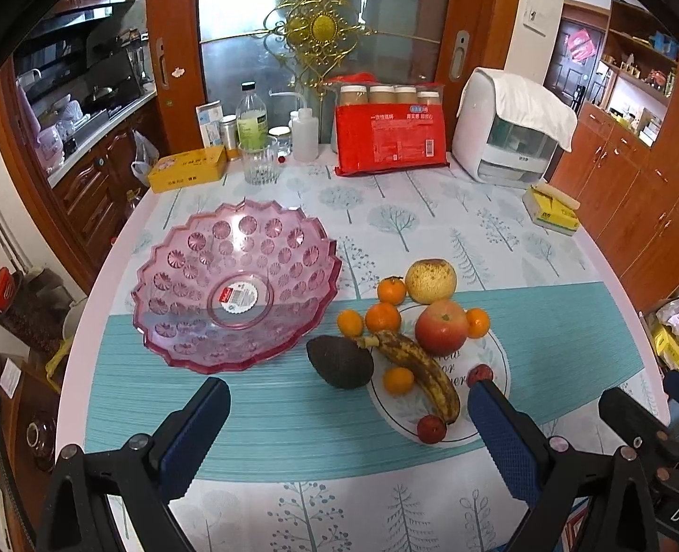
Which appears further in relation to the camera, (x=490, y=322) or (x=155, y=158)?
(x=155, y=158)

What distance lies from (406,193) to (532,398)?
45.7 cm

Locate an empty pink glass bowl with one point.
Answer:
[234,286]

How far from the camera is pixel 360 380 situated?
0.289 meters

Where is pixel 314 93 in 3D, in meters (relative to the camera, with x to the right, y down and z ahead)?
(-0.067, -0.479, 0.650)

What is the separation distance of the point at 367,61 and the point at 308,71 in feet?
0.499

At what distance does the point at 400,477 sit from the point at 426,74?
86.9cm

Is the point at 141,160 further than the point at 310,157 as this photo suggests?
Yes

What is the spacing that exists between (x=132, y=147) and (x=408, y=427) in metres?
2.002

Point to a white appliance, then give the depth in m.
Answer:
(513, 126), 0.521 m

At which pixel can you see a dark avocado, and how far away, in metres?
(340, 362), 0.288 metres

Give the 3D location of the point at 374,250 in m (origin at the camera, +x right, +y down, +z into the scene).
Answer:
(0.057, -0.042, 0.470)

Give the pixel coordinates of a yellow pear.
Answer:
[431, 275]

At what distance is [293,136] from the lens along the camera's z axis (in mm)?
621

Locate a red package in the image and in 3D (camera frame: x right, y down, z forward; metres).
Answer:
(389, 135), at (0.105, -0.305, 0.570)

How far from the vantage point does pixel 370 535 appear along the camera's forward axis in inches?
8.19

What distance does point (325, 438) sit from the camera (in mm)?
281

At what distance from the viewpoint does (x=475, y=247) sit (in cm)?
49.2

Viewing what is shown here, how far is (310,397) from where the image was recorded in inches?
12.27

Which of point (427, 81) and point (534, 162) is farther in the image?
point (427, 81)

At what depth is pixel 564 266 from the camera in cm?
48.4

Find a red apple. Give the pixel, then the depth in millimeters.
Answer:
(441, 326), 321 millimeters

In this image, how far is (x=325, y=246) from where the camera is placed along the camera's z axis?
37.8cm
